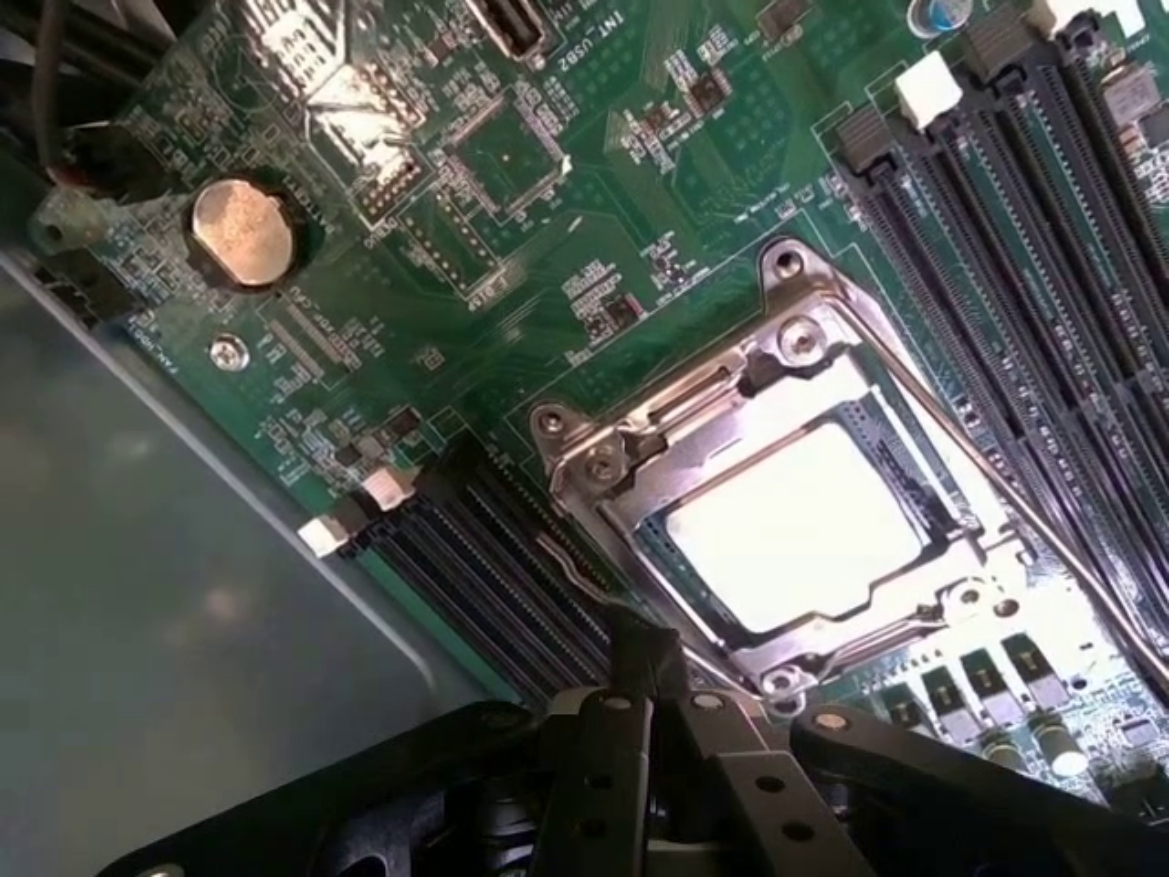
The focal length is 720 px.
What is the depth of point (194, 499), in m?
0.158
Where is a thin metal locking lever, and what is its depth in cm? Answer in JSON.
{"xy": [1078, 569], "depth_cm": 15.2}
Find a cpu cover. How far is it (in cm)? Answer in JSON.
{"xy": [722, 391], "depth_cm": 13.7}
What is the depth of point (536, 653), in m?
0.175
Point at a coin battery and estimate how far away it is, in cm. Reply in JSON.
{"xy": [243, 231], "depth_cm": 13.4}
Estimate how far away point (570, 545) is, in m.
0.163
